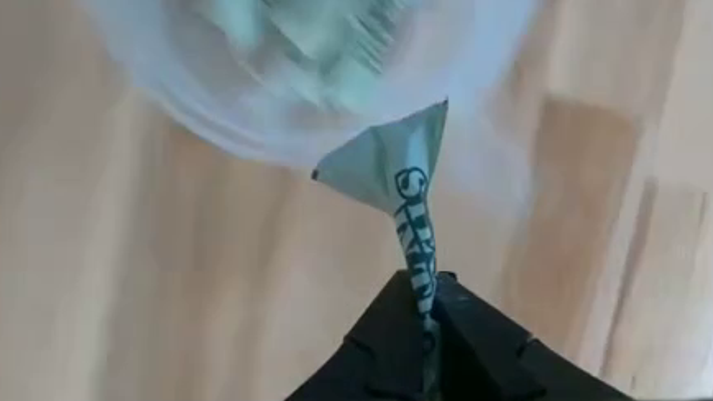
* **measured depth of the round tub at <312, 17> (inches):** 6.9
* **Euclidean distance the round tub at <312, 17> to the spot at <216, 2> (inches):** 1.2
* **the spot at <237, 15> camera range (inches):** 6.8
* **the spot at <216, 2> camera depth (inches):** 6.8
* **lens-to-spot at <45, 50> distance (inches):** 6.8
* **point-to-point distance the spot at <237, 15>–the spot at <605, 293> (inches):** 6.2
* **depth to the spot at <235, 350> (inches):** 7.2
* **measured depth of the spot at <45, 209> (inches):** 6.9
